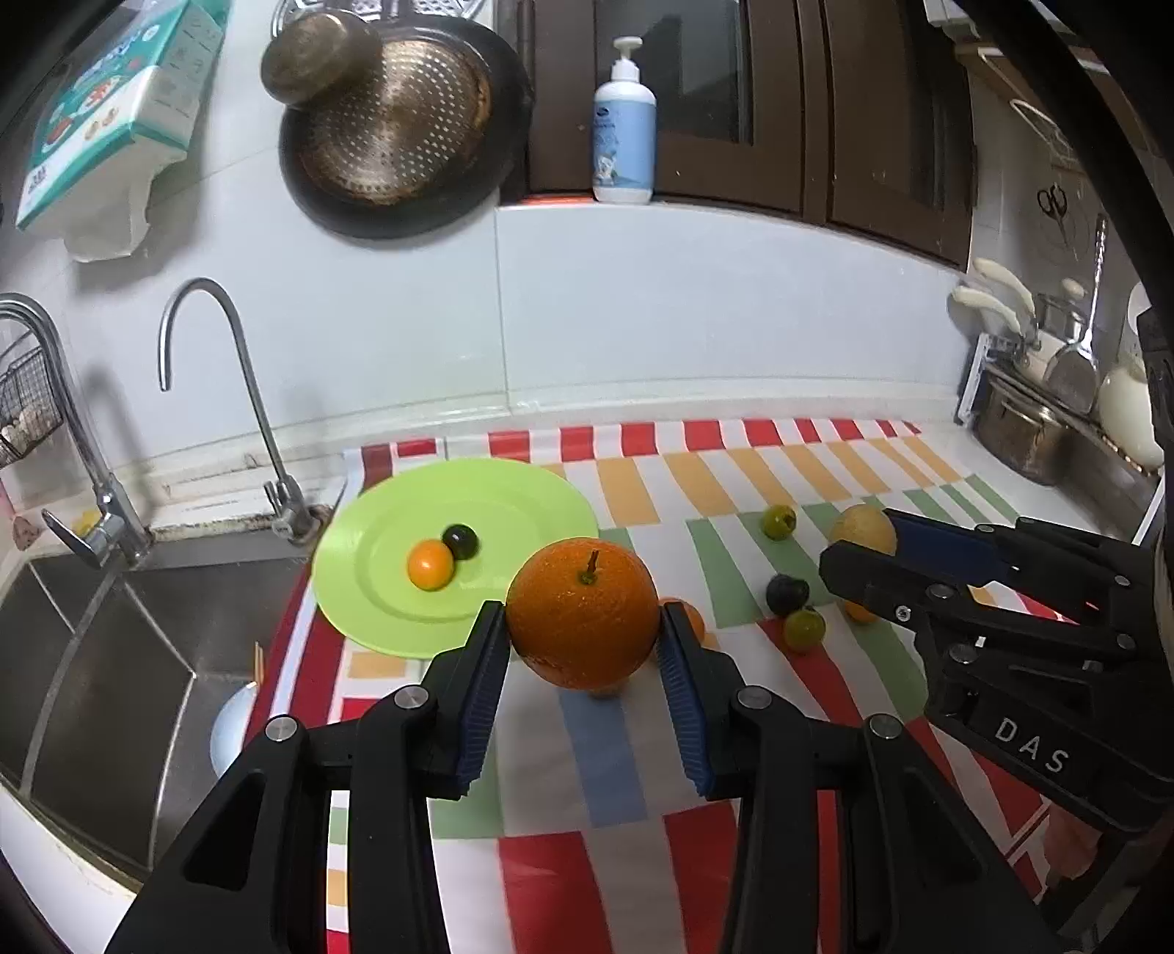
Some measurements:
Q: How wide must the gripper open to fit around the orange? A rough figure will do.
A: 0.04 metres
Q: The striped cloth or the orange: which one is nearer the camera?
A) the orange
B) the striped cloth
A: A)
